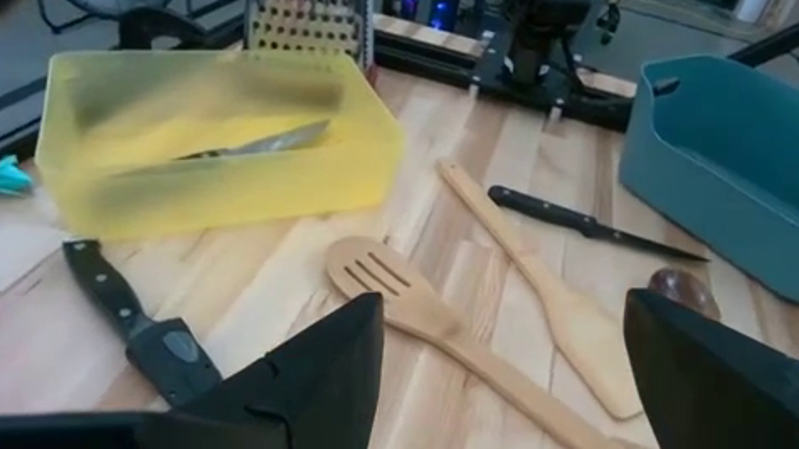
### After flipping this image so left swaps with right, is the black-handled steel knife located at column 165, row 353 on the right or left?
Right

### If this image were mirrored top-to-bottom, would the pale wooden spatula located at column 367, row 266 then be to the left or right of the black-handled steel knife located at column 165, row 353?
Right

